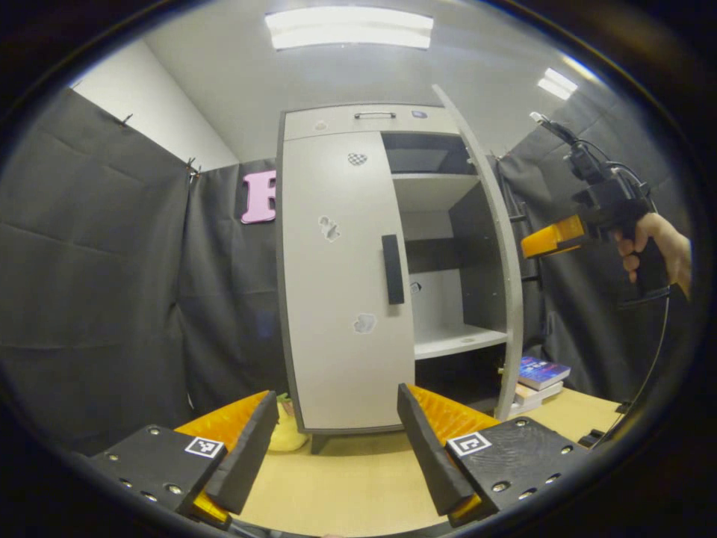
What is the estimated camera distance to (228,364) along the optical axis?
0.979 metres

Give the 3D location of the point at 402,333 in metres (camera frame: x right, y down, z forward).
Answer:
(0.096, 0.156, 0.489)

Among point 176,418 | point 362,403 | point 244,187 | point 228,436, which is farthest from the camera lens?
point 244,187

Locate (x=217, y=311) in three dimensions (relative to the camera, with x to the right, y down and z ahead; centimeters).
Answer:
(-68.1, 23.4, 100.2)

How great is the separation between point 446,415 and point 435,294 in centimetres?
71.1

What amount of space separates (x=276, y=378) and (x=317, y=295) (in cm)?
82.5

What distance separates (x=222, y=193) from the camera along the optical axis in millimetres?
1113

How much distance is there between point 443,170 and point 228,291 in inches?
43.94

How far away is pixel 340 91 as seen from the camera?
176.5 centimetres

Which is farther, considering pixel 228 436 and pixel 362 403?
pixel 362 403

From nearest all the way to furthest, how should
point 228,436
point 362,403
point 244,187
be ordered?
point 228,436 < point 362,403 < point 244,187

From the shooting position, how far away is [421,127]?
558 millimetres

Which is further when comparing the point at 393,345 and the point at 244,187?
the point at 244,187

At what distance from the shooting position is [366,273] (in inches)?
20.00

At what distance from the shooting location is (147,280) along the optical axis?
0.734 m

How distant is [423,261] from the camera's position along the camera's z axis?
796mm

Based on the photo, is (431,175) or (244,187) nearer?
(431,175)

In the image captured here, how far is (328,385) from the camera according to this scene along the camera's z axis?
47.9cm

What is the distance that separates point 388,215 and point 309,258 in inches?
8.18

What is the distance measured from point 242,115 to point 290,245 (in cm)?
256.0

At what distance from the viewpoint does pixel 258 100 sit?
5.654 ft

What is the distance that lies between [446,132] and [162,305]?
1.333m

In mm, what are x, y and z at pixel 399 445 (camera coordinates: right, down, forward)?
(131, 545, 478)
